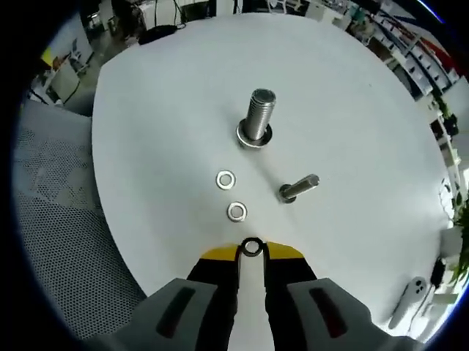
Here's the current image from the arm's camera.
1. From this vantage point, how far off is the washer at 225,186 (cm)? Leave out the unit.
15.0
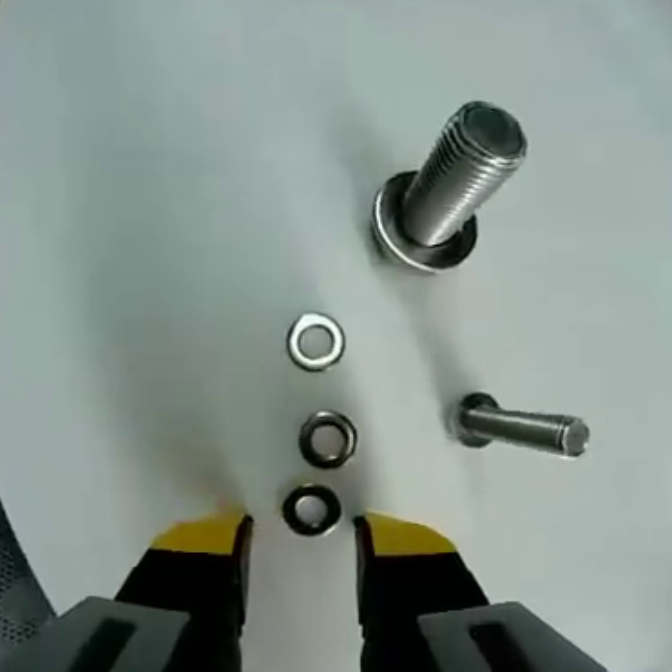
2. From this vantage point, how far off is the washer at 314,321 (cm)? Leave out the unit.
12.9
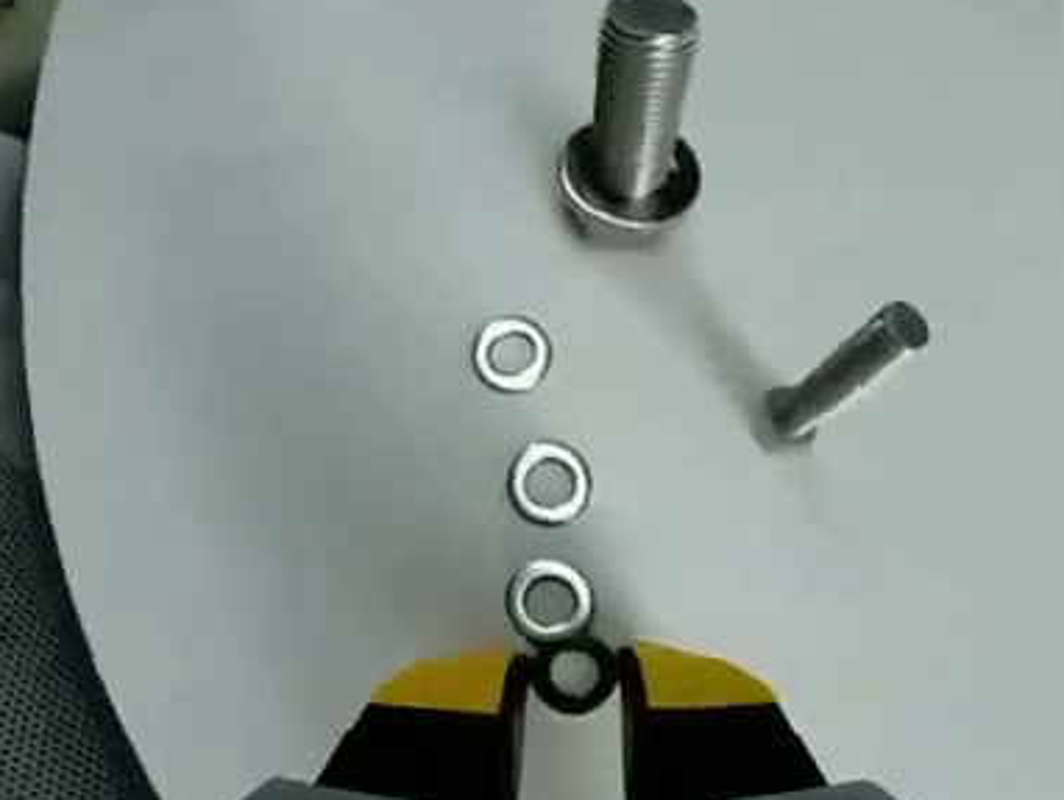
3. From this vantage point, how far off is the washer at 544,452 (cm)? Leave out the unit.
13.8
